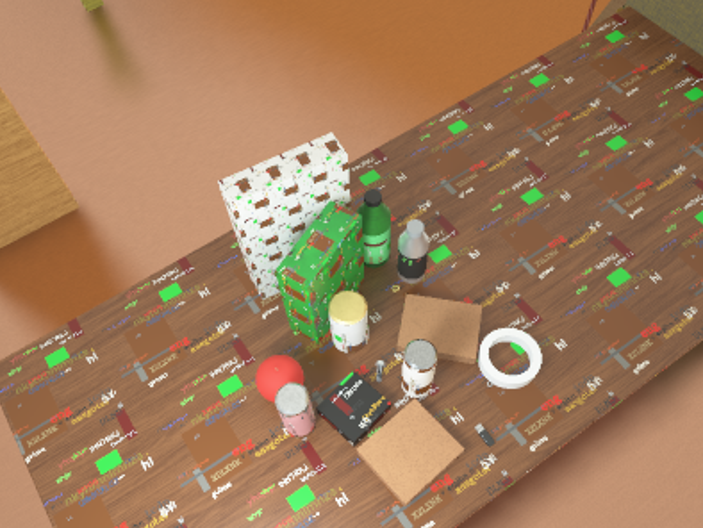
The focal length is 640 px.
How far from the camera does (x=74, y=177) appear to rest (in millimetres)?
2190

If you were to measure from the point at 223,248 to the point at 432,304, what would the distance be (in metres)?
0.433

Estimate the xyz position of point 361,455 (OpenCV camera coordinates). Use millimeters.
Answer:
(16, 316, 1030)

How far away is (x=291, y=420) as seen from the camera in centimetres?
97.5

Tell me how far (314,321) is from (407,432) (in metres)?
0.241

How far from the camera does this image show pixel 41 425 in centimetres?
109.4

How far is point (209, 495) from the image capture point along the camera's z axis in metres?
1.020

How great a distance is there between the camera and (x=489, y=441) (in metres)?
1.043

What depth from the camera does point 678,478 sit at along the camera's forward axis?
1587 mm

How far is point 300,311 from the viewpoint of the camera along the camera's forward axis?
1.076 m

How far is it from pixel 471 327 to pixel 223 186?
497 mm

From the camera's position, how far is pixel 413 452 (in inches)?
40.22

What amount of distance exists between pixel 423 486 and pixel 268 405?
0.983 ft

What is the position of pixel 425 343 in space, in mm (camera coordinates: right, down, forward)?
(117, 127, 1005)

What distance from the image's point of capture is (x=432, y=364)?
989 mm

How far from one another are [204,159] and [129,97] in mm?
445

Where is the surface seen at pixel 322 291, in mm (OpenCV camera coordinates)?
(-49, 46, 1046)
